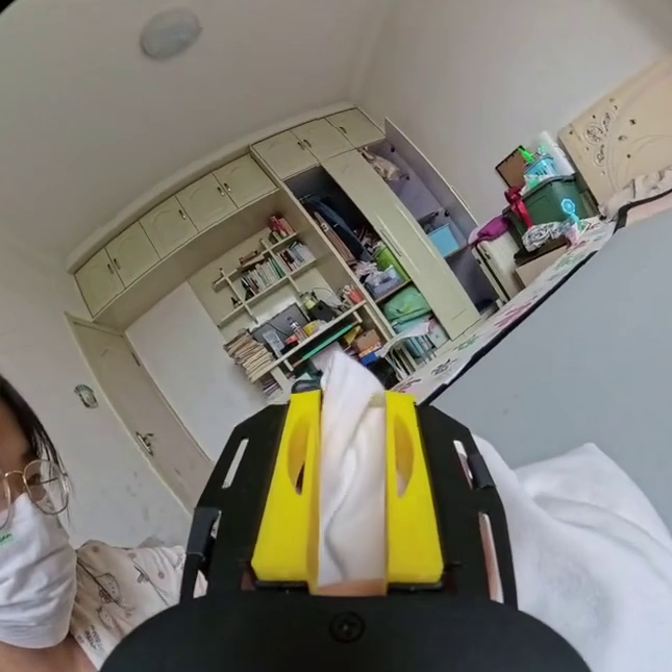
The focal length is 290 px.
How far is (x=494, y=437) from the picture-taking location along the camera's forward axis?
0.940ft

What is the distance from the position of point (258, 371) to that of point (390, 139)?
3748 mm

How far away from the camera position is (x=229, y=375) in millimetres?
3927

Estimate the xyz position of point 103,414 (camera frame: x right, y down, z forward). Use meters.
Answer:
(-2.397, 0.658, 2.393)

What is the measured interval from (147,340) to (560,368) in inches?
184.99

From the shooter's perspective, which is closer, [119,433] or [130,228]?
[119,433]

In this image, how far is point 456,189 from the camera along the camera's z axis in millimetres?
3468

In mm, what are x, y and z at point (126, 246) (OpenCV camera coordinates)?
(-2767, -1329, 3352)

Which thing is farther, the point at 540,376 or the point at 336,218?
the point at 336,218

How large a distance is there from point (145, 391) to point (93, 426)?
1297 millimetres

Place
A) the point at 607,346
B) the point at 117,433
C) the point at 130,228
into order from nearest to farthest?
the point at 607,346 → the point at 117,433 → the point at 130,228

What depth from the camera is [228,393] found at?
3892mm

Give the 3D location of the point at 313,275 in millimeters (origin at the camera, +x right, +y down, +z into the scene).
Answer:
(-322, -857, 4145)

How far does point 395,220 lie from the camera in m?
3.709

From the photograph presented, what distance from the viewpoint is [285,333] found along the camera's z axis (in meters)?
3.754

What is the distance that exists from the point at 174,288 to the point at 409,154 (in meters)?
3.812

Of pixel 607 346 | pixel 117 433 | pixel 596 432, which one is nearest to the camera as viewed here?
pixel 596 432

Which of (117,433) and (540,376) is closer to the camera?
(540,376)

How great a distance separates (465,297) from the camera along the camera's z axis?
11.993 feet

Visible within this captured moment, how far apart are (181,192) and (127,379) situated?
256.2 cm

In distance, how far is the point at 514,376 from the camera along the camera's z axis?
39.7cm

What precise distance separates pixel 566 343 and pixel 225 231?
13.518 feet

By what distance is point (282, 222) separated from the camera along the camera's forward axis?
13.557 ft
